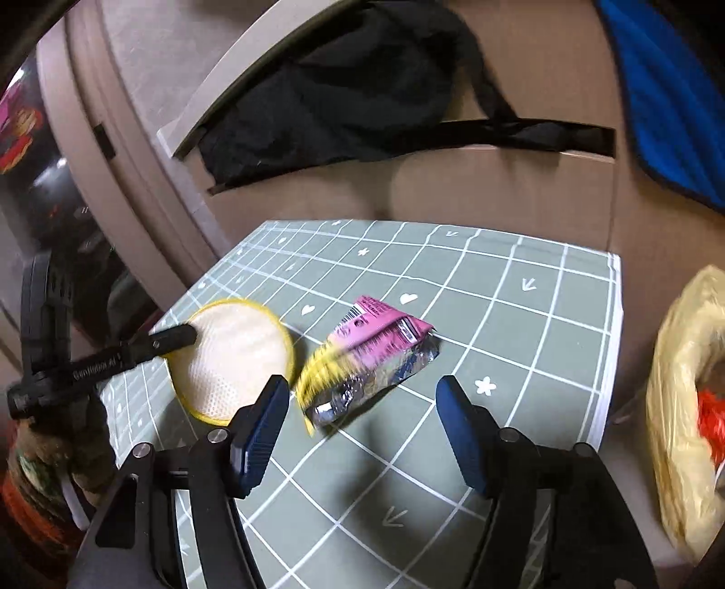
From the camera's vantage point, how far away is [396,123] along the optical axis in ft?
0.77

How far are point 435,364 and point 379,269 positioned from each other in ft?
0.44

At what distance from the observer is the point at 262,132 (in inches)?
13.72

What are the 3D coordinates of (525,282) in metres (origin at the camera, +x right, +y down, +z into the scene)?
(0.139, -0.021, 0.205)

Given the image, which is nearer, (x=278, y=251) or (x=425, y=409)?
(x=425, y=409)

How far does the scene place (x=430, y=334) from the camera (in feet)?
0.66

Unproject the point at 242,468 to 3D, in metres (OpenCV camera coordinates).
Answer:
(-0.033, 0.046, 0.064)

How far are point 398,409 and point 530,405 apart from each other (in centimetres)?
8.7

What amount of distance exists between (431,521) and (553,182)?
279mm

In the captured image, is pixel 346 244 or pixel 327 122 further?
pixel 346 244

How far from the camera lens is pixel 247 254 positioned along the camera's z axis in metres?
0.47

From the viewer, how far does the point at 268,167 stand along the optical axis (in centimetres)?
41.2

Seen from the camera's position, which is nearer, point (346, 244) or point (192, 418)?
point (192, 418)

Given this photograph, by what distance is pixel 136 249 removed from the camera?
0.62 meters

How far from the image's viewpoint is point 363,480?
14.7 centimetres

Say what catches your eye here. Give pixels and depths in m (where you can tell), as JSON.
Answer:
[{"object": "wrapper", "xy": [372, 358], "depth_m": 0.170}, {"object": "yellow plastic bag", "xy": [680, 408]}]

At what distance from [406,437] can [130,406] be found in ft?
1.28

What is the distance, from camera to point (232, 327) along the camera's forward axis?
0.22 m
